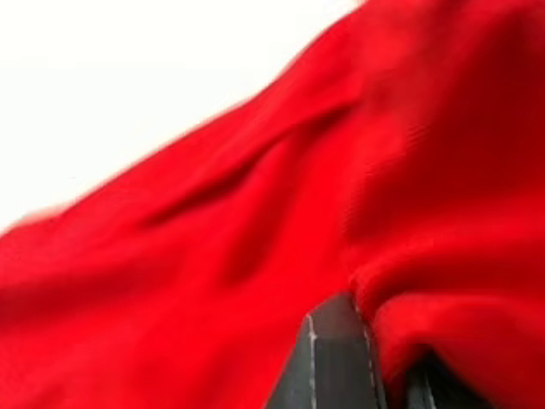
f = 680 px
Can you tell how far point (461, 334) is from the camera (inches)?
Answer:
2.6
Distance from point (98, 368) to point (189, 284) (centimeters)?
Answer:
3.8
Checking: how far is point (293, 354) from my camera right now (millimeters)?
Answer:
72
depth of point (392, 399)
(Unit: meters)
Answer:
0.067
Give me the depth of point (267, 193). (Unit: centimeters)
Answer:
20.3
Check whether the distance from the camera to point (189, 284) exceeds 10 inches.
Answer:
No
